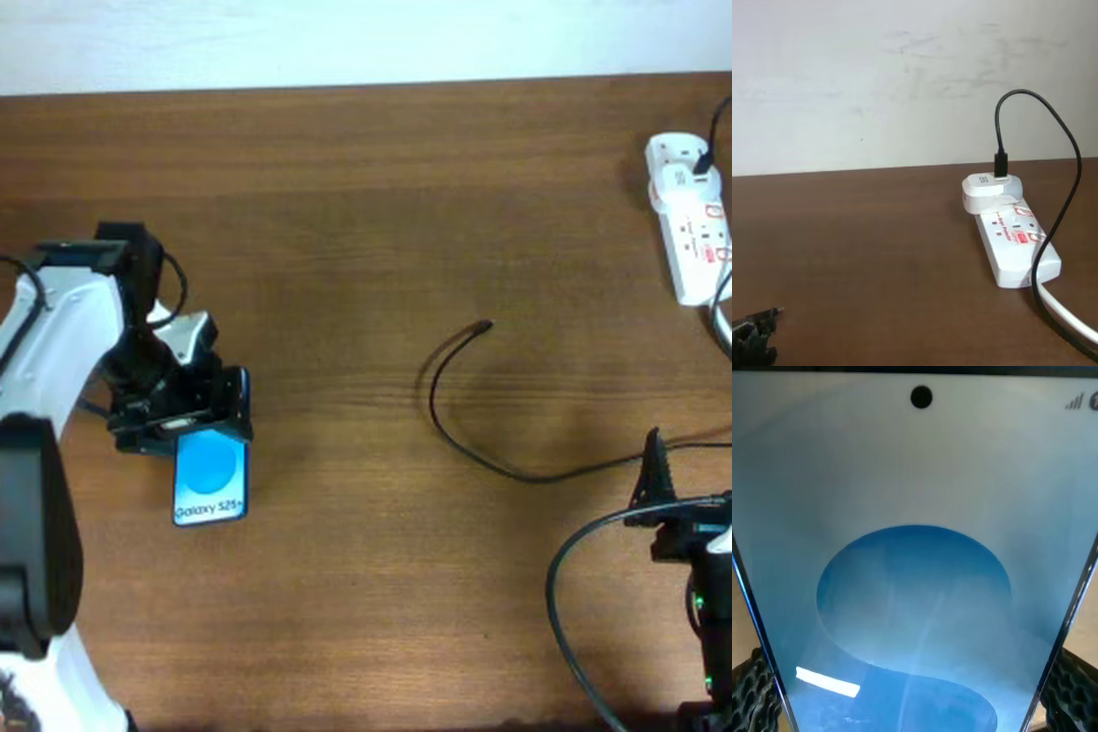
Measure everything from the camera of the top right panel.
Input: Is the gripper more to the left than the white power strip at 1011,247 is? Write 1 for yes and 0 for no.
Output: 1
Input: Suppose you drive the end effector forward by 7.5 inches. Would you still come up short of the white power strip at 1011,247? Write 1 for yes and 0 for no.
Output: 1
